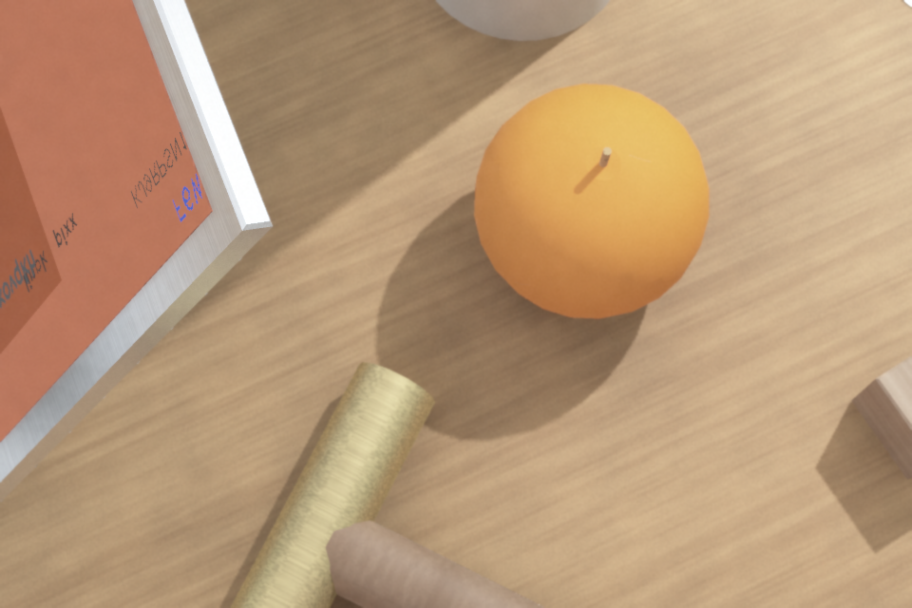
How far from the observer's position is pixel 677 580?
55.0 centimetres

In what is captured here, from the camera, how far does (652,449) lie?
1.842 feet

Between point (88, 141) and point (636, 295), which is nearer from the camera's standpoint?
point (88, 141)

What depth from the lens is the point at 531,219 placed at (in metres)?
0.519

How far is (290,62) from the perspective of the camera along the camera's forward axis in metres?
0.595

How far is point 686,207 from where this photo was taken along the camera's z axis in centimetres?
52.4

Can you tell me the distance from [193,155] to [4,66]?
9.2 cm

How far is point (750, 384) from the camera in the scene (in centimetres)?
56.9

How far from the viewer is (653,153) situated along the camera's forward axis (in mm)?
520

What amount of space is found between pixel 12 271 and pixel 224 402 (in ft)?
0.366

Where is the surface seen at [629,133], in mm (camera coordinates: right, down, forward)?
(52, -51, 520)

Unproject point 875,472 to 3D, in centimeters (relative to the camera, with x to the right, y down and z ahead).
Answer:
(13.6, 5.4, 56.2)

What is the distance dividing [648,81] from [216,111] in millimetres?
244

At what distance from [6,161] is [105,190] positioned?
0.053 m

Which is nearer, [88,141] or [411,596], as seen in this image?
[88,141]

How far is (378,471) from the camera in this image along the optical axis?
20.98 inches

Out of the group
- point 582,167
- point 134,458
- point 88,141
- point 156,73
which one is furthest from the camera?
point 134,458

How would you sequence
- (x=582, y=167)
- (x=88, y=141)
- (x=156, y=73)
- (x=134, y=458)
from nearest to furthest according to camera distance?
(x=156, y=73)
(x=88, y=141)
(x=582, y=167)
(x=134, y=458)

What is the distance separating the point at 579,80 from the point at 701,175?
0.081 m

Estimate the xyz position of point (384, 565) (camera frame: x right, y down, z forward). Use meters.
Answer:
(-0.022, 0.079, 0.523)

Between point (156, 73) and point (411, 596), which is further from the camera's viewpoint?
point (411, 596)

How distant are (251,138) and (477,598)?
0.176 m

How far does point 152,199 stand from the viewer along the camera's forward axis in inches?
15.94
